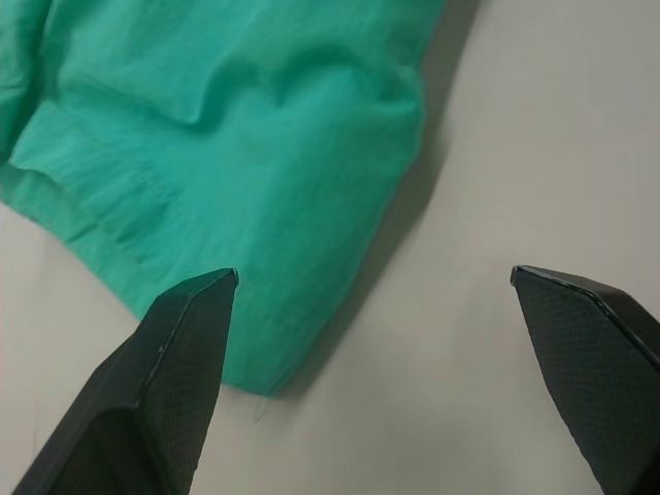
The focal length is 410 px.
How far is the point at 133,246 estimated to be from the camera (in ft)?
0.52

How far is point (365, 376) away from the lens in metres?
0.12

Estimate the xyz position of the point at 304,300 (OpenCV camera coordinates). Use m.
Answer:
(-0.007, 0.016, 0.119)

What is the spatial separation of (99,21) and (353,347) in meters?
0.18

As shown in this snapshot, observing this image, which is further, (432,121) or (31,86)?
(31,86)

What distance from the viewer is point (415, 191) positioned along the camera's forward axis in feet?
0.41

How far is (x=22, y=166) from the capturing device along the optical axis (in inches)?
6.82

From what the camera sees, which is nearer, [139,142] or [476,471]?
[476,471]

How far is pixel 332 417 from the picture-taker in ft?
0.41

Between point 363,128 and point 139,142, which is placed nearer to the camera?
point 363,128

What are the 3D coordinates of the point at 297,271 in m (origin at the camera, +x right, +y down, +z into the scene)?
(-0.009, 0.007, 0.117)

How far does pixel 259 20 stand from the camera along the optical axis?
12.1 cm

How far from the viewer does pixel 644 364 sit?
60mm

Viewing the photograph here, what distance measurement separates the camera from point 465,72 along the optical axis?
0.12 m

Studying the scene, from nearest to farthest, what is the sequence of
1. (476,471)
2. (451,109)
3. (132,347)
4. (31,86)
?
(132,347) → (476,471) → (451,109) → (31,86)

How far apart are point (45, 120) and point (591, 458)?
0.22 metres

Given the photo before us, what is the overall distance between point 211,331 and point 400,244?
0.07 m

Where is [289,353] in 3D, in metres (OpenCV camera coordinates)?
(-0.012, 0.032, 0.123)

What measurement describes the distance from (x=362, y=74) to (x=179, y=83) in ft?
0.25

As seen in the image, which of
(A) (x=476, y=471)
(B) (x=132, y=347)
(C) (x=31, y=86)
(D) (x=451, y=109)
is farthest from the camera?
(C) (x=31, y=86)

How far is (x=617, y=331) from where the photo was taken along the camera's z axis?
0.07 metres
